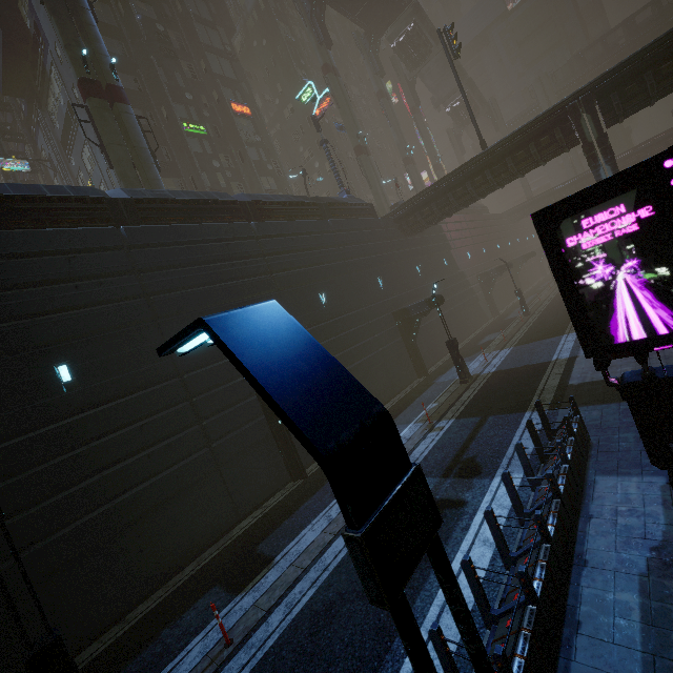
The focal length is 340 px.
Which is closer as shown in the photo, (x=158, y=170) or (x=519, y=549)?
(x=519, y=549)

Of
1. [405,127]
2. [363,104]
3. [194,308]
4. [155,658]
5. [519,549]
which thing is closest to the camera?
[519,549]

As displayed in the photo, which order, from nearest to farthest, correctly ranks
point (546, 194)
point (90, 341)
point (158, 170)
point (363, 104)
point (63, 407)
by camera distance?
point (63, 407)
point (90, 341)
point (158, 170)
point (546, 194)
point (363, 104)

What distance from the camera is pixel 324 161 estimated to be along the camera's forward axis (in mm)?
40938

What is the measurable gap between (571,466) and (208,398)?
1155 centimetres

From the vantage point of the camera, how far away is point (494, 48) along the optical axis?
224 ft

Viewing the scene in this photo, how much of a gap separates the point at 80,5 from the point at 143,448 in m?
23.9

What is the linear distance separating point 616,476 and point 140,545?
13.2 meters

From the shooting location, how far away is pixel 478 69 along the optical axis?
7300cm

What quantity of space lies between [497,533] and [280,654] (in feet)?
15.7

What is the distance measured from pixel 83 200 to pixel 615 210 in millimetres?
15751

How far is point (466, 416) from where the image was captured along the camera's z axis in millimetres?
13844

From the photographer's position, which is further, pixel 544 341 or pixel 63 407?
pixel 544 341

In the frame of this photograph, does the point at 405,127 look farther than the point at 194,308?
Yes

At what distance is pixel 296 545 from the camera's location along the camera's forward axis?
9812 millimetres

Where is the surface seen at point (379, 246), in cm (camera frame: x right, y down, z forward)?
(308, -651, 2436)

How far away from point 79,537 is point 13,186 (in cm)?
1140

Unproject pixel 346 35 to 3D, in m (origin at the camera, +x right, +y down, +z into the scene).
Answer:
(1.66, -50.17, 56.03)

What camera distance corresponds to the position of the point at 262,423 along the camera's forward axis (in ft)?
46.8

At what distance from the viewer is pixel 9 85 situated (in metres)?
27.9

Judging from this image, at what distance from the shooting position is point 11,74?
27062 mm

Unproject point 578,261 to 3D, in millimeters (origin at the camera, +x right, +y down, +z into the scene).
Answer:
(4789, -1486, 6648)

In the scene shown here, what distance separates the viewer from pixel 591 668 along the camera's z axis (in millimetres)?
4434
